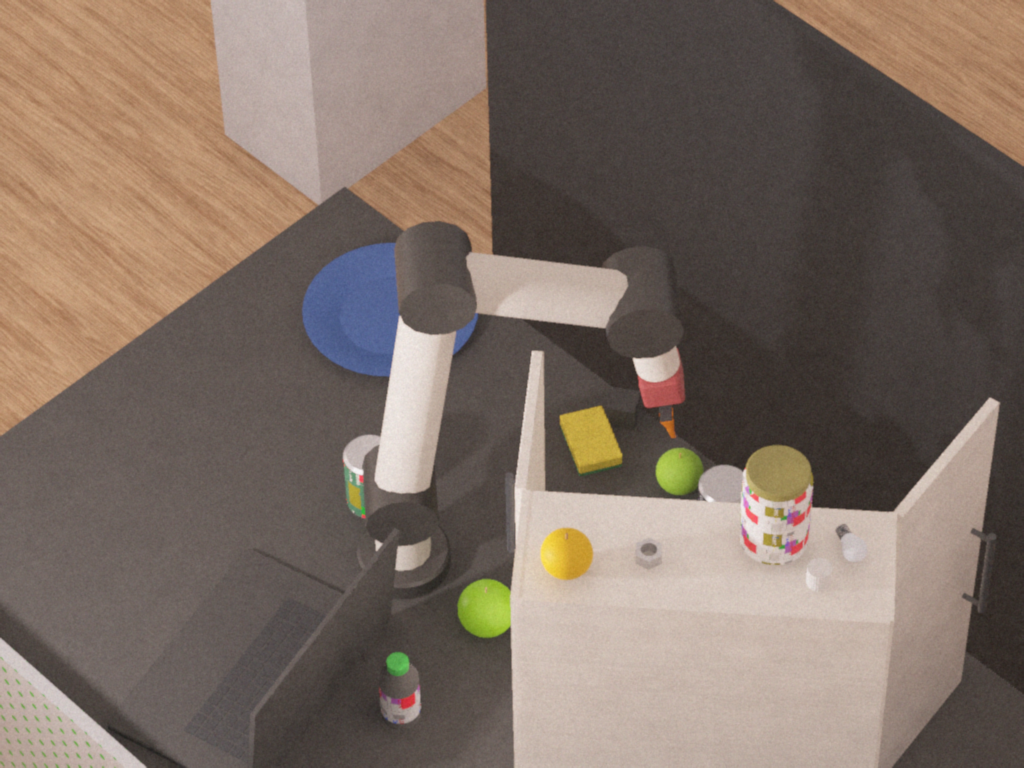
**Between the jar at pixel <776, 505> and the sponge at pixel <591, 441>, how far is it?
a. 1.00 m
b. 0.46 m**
a

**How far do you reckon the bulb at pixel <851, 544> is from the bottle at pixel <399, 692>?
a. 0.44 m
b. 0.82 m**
b

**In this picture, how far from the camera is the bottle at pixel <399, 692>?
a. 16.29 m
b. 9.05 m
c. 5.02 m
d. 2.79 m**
c

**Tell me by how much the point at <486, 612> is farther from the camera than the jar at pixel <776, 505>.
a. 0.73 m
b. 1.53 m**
a

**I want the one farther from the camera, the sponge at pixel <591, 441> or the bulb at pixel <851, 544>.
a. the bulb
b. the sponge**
b

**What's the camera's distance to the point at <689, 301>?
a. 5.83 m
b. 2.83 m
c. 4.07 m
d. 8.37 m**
a

